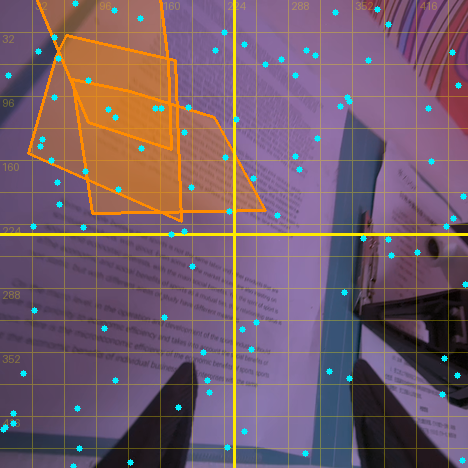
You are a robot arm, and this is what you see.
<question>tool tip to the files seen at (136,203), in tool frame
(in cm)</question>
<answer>Left: 7 cm, up: 3 cm and forward: 8 cm</answer>
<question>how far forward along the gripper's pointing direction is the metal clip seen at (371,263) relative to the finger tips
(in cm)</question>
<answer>Approx. 15 cm</answer>
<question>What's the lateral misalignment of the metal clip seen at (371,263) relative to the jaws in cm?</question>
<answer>Right: 10 cm</answer>
